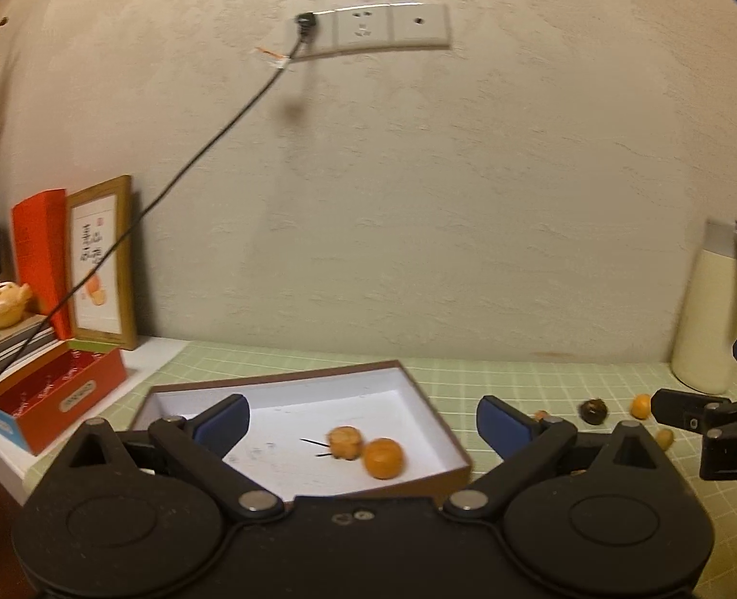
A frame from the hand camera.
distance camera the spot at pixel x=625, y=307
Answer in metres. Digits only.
0.488
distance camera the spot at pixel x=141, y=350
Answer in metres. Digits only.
0.603
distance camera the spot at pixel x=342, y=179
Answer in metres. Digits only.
0.528
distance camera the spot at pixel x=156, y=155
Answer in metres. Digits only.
0.570
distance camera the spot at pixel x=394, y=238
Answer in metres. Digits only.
0.540
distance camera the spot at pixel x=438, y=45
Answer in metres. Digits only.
0.435
